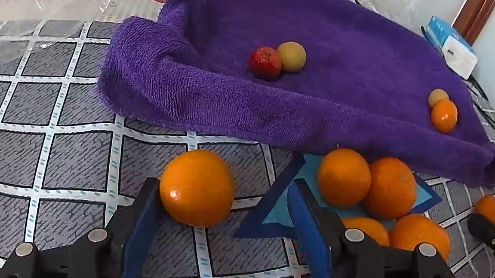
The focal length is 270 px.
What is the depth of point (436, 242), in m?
0.094
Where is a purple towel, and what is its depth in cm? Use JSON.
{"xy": [362, 88], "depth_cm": 21.3}
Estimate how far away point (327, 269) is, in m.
0.062
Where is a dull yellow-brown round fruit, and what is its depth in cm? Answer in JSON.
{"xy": [293, 55], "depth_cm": 18.8}
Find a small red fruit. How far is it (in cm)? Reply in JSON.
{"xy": [264, 65], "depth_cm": 17.8}
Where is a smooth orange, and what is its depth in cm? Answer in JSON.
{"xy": [198, 187], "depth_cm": 10.1}
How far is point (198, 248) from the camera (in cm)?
10.7
